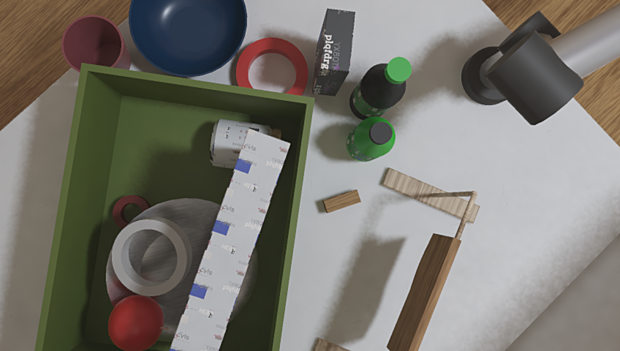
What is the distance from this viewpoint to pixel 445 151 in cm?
92.4

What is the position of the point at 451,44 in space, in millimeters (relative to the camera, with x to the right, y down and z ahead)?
(231, -214, 933)

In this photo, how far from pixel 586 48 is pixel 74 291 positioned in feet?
2.342

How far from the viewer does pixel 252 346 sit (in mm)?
887

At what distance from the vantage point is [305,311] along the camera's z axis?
2.946 ft

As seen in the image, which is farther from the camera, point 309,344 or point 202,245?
point 309,344

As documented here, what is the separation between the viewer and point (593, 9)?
1.727 meters

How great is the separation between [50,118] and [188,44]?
0.794 feet

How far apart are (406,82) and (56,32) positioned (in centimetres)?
114.8

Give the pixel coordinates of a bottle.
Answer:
(380, 88)

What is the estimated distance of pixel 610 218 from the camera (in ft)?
3.074

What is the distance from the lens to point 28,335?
0.869 m

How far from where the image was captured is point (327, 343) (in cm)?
88.6

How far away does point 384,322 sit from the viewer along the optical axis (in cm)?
90.5

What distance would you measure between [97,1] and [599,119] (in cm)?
151.3

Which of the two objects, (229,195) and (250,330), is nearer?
(229,195)

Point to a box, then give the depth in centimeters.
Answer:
(231, 244), 62.6 centimeters

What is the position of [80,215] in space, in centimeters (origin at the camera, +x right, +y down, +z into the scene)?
(-31.2, 5.4, 77.5)

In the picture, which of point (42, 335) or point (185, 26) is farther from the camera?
point (185, 26)
